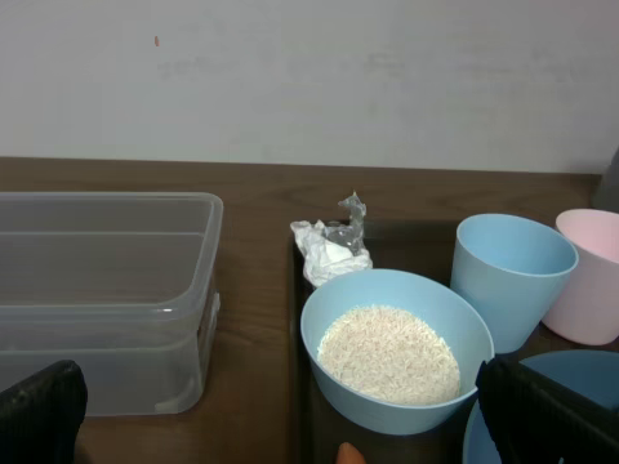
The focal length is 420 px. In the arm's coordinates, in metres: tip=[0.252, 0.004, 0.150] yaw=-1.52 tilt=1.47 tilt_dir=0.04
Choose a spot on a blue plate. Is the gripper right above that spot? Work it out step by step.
Blue plate: pixel (618, 379)
Going straight down, the gripper lands: below the image
Error right in the image ≈ 0.202 m
Error up in the image ≈ 0.100 m
Image right, in the arm's axes = (cos(yaw), sin(yaw)) = (cos(-1.52), sin(-1.52)) = (0.051, -0.999)
Image up, in the arm's axes = (-sin(yaw), cos(yaw)) = (0.999, 0.051)
Move = error right * image right + error up * image up = 0.202 * (0.051, -0.999) + 0.100 * (0.999, 0.051) = (0.110, -0.197) m
Goal = tip + move = (0.252, 0.004) + (0.110, -0.197) = (0.362, -0.193) m
Length of the move = sqrt(0.110^2 + (-0.197)^2) = 0.226 m
Lined up (within 0.02 m)? 0.226 >= 0.02, so no
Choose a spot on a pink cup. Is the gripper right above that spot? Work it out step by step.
Pink cup: pixel (586, 307)
Going straight down, the gripper lands: below the image
Error right in the image ≈ 0.217 m
Error up in the image ≈ 0.158 m
Image right, in the arm's axes = (cos(yaw), sin(yaw)) = (cos(-1.52), sin(-1.52)) = (0.051, -0.999)
Image up, in the arm's axes = (-sin(yaw), cos(yaw)) = (0.999, 0.051)
Move = error right * image right + error up * image up = 0.217 * (0.051, -0.999) + 0.158 * (0.999, 0.051) = (0.169, -0.209) m
Goal = tip + move = (0.252, 0.004) + (0.169, -0.209) = (0.421, -0.205) m
Length of the move = sqrt(0.169^2 + (-0.209)^2) = 0.269 m
Lined up (within 0.02 m)? 0.269 >= 0.02, so no
